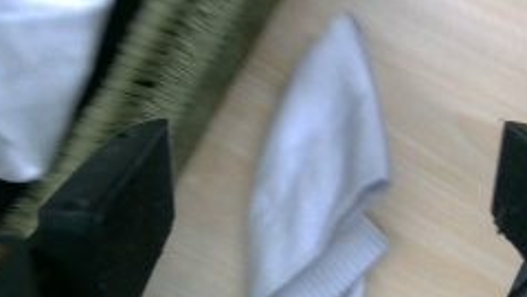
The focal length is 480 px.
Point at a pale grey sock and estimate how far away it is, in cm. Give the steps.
Location: (315, 199)
Endpoints: (256, 185), (384, 189)
Apparent size = √((384 - 256)² + (189 - 185)²) = 128 px
Real size ≈ 6.3 cm
Depth = focal length × real size / apparent size = 480 × 6.3 / 128 = 23.6 cm
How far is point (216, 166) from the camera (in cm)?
24.5
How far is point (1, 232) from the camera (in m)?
0.233
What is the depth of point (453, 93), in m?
0.243
